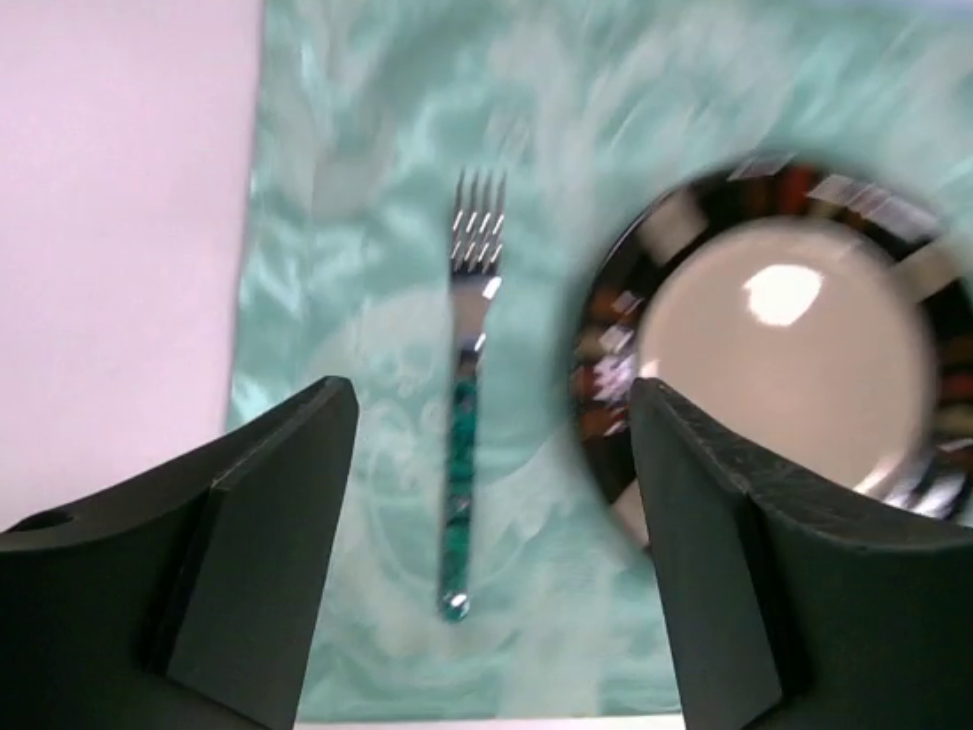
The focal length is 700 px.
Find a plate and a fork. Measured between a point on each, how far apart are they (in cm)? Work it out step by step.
Plate: pixel (796, 295), depth ≈ 35.6 cm
Fork: pixel (477, 220), depth ≈ 34.4 cm
Gap across the image ≈ 16.7 cm
Depth gap = 35.6 − 34.4 = 1.2 cm
Straight-line distance = √(gap across the image² + depth gap²) = √(16.7² + 1.2²) = 16.7 cm
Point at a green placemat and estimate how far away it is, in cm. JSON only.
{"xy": [599, 75], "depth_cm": 35.5}
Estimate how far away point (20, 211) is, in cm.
32.3
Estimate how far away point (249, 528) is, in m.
0.093
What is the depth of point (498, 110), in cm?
34.8
